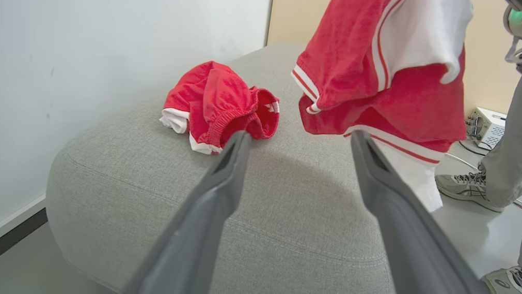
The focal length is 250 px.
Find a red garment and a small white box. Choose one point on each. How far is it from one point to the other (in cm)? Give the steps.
Red garment: at (214, 108), depth ≈ 33.7 cm
Small white box: at (487, 119), depth ≈ 140.5 cm
Gap in the image plane ≈ 121.4 cm
Depth gap = 140.5 - 33.7 = 106.8 cm
Straight-line distance = √(gap in the image plane² + depth gap²) = √(121.4² + 106.8²) = 161.7 cm
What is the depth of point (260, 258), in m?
0.30
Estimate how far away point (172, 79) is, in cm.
88.3
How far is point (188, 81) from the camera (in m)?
0.43
